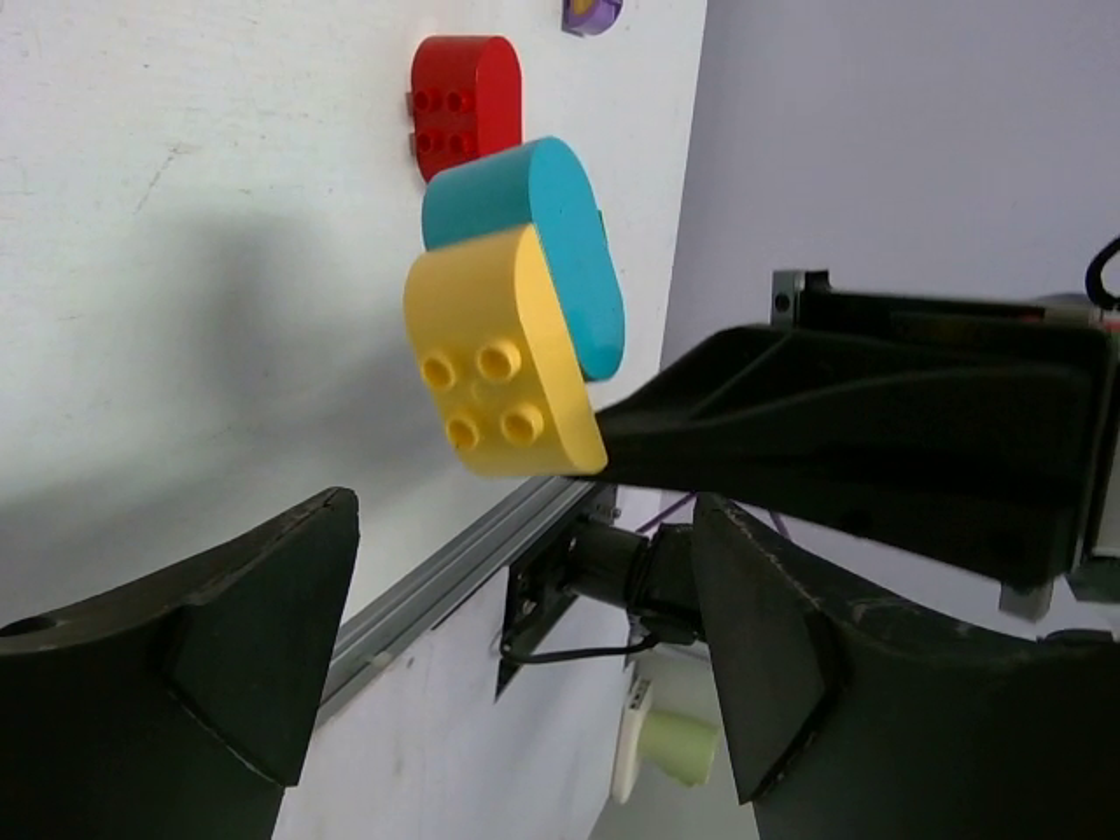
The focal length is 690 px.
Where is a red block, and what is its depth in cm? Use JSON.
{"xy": [468, 105], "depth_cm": 27.4}
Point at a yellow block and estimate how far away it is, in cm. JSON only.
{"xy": [499, 375], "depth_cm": 15.2}
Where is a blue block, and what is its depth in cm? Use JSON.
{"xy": [552, 230], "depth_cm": 16.1}
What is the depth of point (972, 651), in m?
0.062
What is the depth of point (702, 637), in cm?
49.4
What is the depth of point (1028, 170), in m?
0.593
